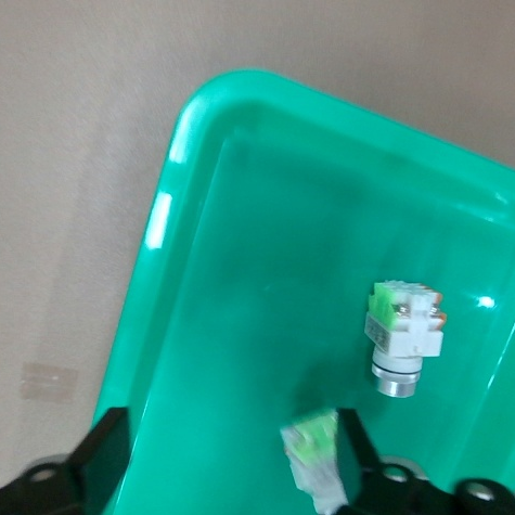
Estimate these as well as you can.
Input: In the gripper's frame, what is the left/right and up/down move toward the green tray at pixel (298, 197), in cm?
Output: right by 3.2 centimetres / up by 9.3 centimetres
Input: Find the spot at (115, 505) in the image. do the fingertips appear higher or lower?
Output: higher
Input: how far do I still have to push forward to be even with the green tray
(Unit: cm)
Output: 8.0 centimetres
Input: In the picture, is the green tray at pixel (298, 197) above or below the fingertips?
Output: above
